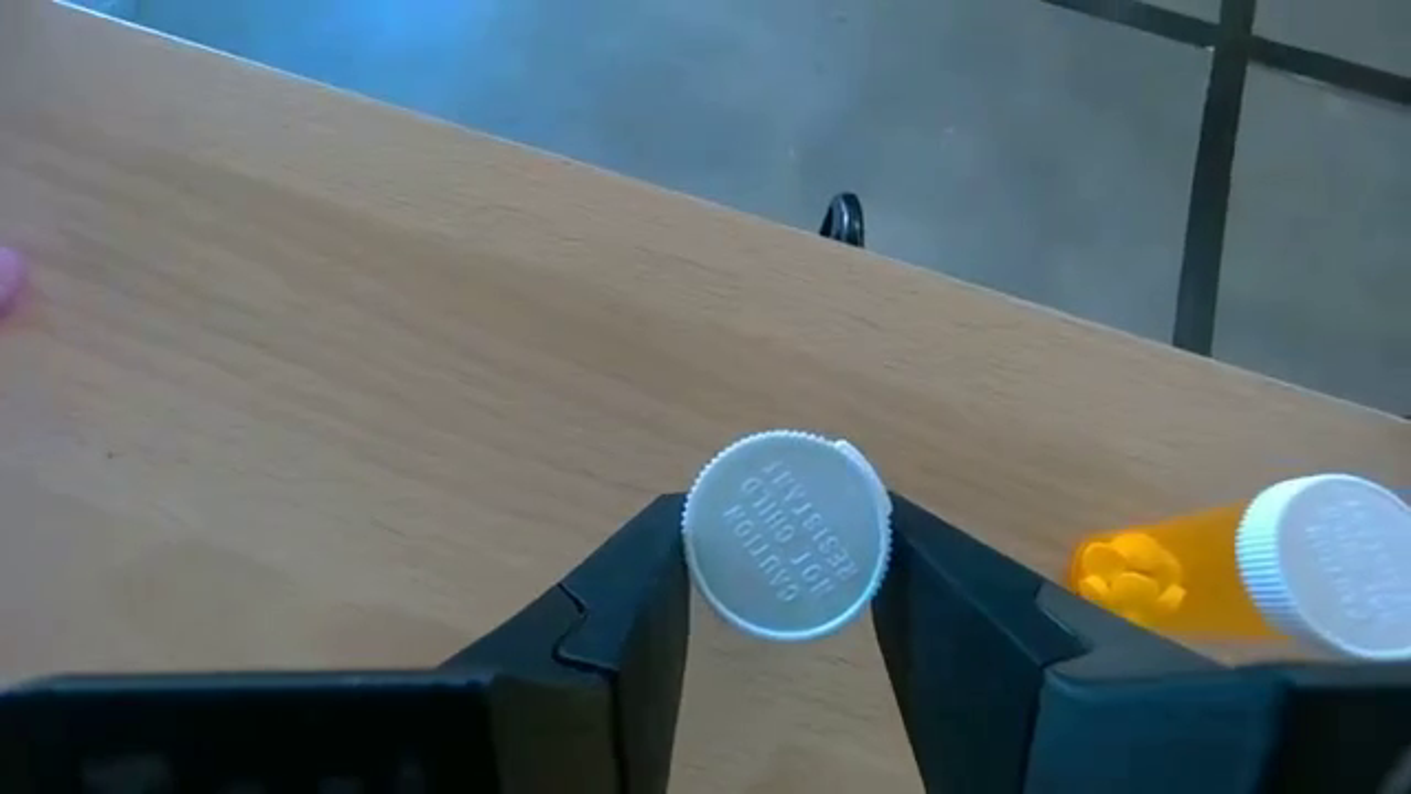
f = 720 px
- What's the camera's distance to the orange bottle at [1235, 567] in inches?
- 4.4 in.
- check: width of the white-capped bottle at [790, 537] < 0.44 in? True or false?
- False.
